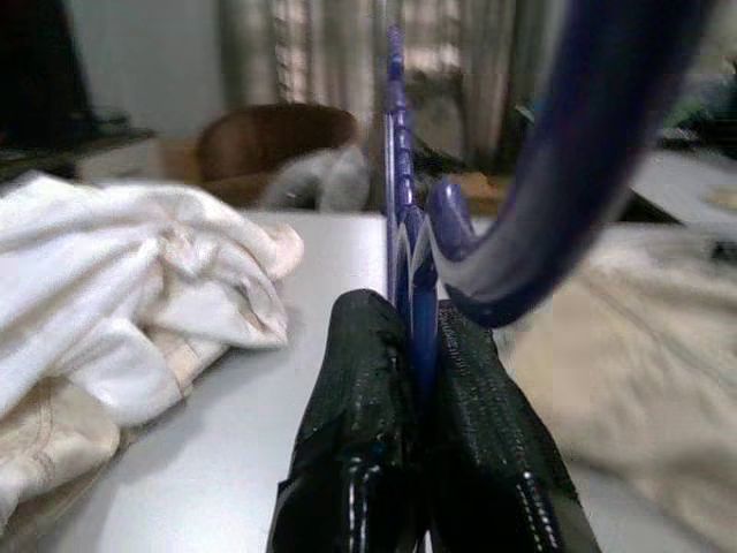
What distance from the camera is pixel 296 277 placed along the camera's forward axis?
1.783 ft

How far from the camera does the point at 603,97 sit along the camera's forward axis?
0.145 feet

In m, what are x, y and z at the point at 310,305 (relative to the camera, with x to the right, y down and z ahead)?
(-0.061, 0.036, 0.490)

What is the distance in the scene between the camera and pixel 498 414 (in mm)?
61

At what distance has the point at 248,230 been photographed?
1.407 feet

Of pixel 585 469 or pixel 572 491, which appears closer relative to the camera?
pixel 572 491

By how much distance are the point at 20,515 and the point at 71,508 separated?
1.13 inches

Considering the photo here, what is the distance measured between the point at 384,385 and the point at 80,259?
12.60 inches

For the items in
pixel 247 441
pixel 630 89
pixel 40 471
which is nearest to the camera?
pixel 630 89

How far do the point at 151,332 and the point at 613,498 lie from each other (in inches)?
12.97

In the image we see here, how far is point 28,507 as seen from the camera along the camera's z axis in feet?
0.814

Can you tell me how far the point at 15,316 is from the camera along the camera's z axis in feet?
0.943

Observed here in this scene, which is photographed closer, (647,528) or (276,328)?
(647,528)

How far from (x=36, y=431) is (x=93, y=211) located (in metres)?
0.151

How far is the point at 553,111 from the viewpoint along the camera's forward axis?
0.046m

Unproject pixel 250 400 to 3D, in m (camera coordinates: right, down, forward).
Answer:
(-0.091, 0.099, 0.358)

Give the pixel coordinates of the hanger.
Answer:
(397, 173)

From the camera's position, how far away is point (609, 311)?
1.028 feet
